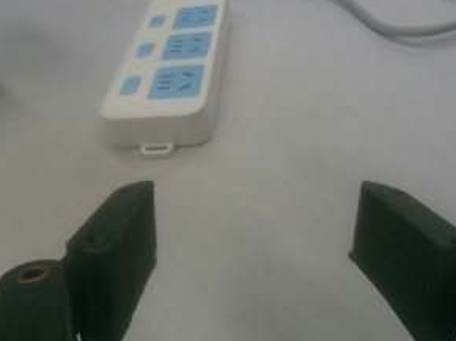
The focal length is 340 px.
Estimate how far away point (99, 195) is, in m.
0.215
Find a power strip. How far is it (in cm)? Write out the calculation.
Position in the image: (167, 69)
Edges: (122, 63), (219, 80)
Apparent span = √((219 - 122)² + (80 - 63)²) = 98 px
Physical span ≈ 7.3 cm
Depth = focal length · physical span / apparent span = 340 · 7.3 / 98 = 25.3 cm
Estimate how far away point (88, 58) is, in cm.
31.3
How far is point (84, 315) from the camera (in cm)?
6.8
